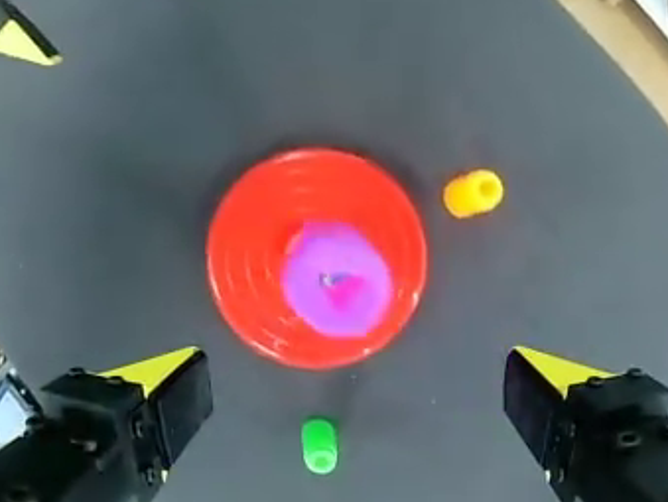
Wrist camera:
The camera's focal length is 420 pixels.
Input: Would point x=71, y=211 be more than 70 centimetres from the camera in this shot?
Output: no
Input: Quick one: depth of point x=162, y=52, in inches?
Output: 12.6 inches
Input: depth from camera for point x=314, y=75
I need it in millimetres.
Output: 331 millimetres
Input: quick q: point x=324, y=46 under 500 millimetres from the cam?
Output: yes
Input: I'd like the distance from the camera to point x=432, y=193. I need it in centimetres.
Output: 33.9 centimetres
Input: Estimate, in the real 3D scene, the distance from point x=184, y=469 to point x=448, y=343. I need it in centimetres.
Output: 26.3 centimetres
